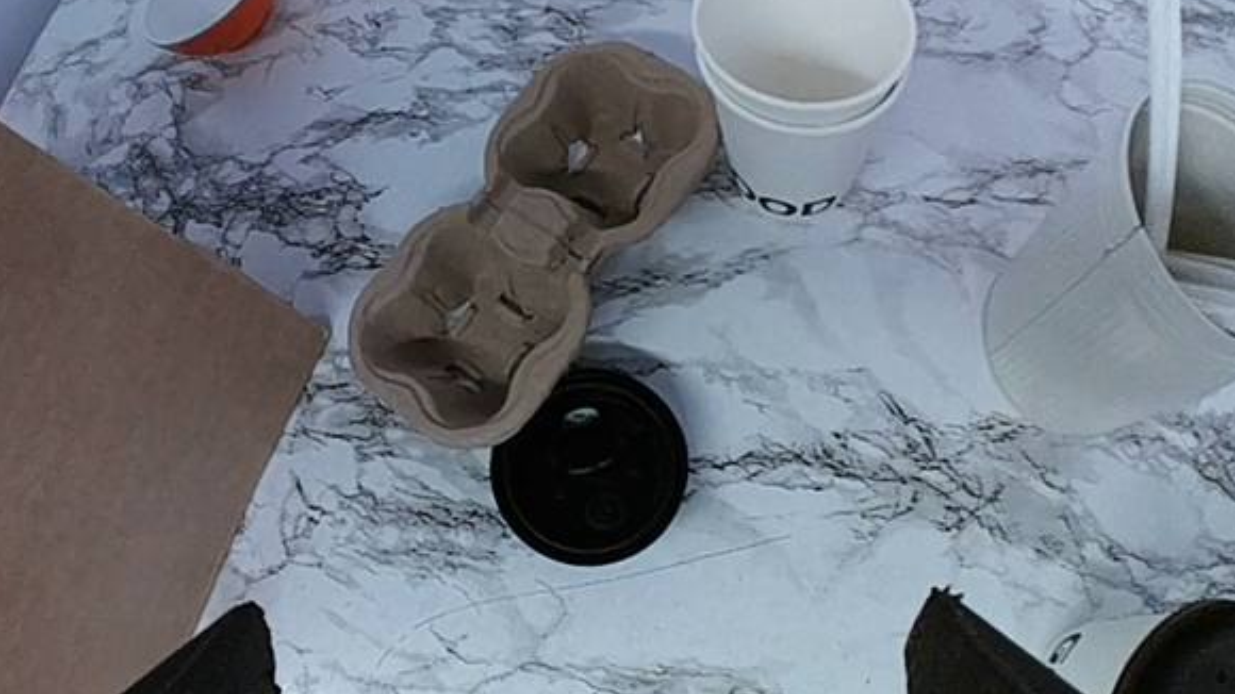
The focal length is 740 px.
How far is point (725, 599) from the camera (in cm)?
31.1
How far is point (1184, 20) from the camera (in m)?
0.362
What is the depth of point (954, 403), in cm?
32.0
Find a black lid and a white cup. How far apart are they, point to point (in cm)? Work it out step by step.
Black lid: at (590, 482), depth ~ 33.7 cm
White cup: at (803, 26), depth ~ 28.9 cm
Gap in the image plane ~ 22.1 cm
Depth gap = 33.7 - 28.9 = 4.8 cm
Total distance = sqrt(gap in the image plane**2 + depth gap**2) = sqrt(22.1**2 + 4.8**2) = 22.6 cm
